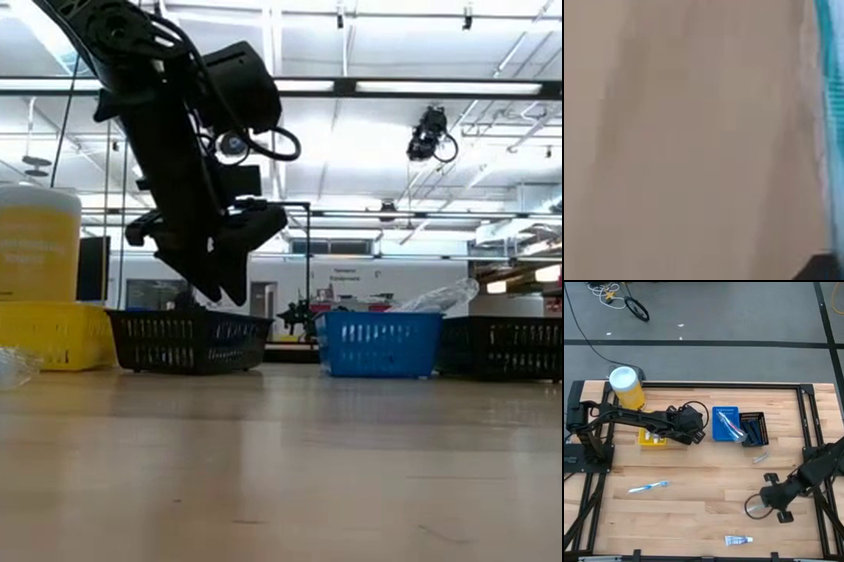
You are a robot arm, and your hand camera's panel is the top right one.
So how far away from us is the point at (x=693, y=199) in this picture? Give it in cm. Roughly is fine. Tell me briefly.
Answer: Approximately 15 cm.
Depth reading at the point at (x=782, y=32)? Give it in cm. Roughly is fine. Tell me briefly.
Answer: Close to 15 cm.
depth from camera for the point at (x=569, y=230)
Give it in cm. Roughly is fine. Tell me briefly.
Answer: The point at (x=569, y=230) sits about 16 cm away.
